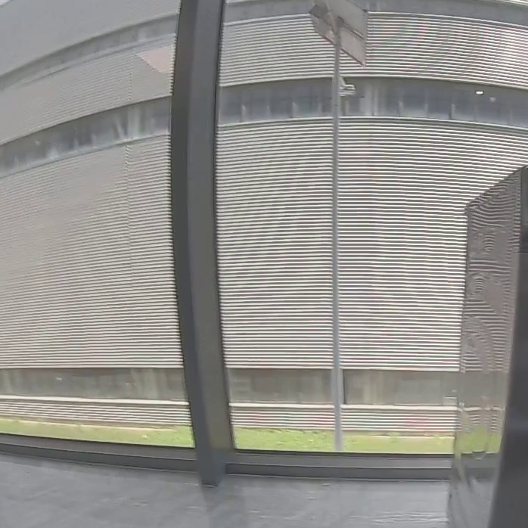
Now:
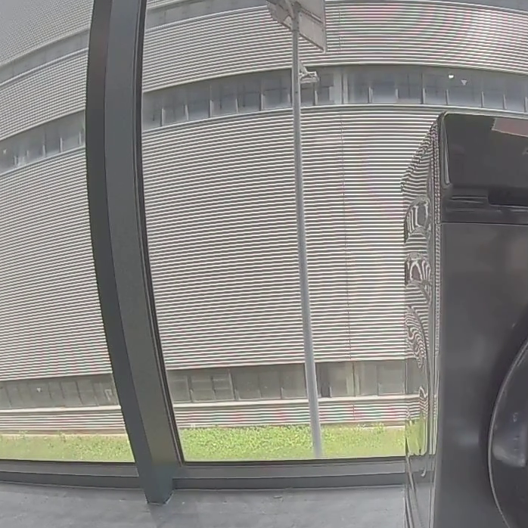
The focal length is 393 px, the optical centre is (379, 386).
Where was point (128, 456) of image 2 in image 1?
[183, 440]
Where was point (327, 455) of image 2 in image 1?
[378, 450]
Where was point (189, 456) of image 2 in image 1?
[242, 444]
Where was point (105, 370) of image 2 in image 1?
[158, 359]
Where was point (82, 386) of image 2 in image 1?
[141, 372]
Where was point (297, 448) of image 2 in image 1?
[344, 441]
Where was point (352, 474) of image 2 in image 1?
[394, 468]
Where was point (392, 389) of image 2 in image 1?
[436, 392]
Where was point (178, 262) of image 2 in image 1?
[246, 263]
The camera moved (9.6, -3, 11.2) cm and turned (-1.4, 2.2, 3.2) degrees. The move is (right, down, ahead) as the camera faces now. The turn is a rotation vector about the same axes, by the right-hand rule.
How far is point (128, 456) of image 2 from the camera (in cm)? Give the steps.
Match in image 1: (183, 440)
Lens distortion: too large to triangulate
Depth ~ 119.7 cm
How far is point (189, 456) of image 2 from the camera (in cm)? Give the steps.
Match in image 1: (242, 444)
Lens distortion: too large to triangulate
Depth ~ 120.2 cm
